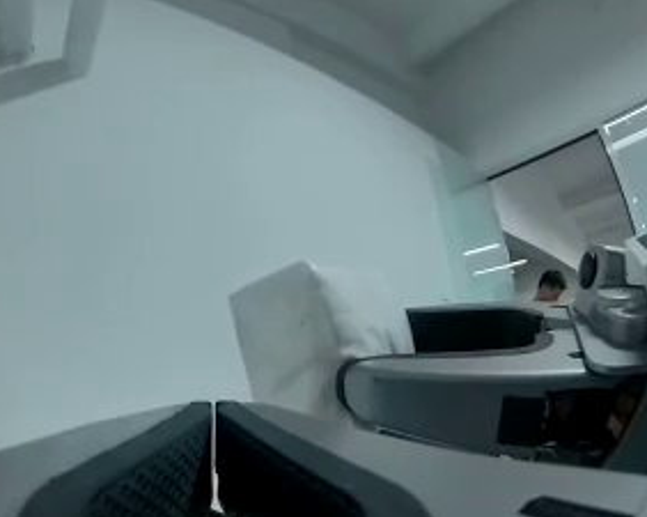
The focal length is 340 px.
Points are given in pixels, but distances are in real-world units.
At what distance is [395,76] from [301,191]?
1885 mm

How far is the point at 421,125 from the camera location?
2602mm

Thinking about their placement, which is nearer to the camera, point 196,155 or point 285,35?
point 196,155

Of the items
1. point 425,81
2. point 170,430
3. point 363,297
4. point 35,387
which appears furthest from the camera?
point 425,81

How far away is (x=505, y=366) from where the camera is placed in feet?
0.394

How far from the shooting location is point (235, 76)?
4.133 ft

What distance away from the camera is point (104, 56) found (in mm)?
874

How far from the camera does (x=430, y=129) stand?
2653mm

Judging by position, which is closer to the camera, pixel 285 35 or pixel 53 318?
pixel 53 318

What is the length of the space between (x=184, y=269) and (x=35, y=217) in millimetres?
433

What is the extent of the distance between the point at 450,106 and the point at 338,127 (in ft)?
5.855

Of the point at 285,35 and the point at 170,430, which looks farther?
the point at 285,35

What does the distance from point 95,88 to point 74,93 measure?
72 mm

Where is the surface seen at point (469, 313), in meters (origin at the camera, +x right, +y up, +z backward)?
(0.091, -0.034, -0.221)

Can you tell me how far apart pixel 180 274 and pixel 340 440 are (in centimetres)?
91.1

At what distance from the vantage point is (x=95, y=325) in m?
0.712

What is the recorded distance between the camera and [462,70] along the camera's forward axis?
2.866 meters

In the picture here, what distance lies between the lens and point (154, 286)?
84.6cm

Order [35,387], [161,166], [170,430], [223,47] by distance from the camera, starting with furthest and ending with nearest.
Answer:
[223,47]
[161,166]
[35,387]
[170,430]

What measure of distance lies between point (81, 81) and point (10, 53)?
0.238 meters

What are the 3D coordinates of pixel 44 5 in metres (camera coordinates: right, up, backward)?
(-0.886, 0.885, -0.742)

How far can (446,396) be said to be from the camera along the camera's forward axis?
0.402 feet

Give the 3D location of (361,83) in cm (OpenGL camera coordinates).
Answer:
(30.3, 116.7, -225.8)
